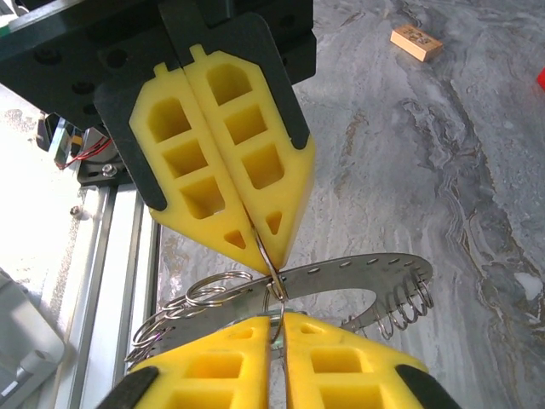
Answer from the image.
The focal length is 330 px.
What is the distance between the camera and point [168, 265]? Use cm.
28.3 centimeters.
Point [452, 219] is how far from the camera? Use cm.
29.1 centimeters.
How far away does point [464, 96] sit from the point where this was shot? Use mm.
375 millimeters.
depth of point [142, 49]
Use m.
0.095 meters.
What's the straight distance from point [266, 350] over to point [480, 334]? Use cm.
23.2 centimeters.
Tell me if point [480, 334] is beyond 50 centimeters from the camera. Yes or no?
No.
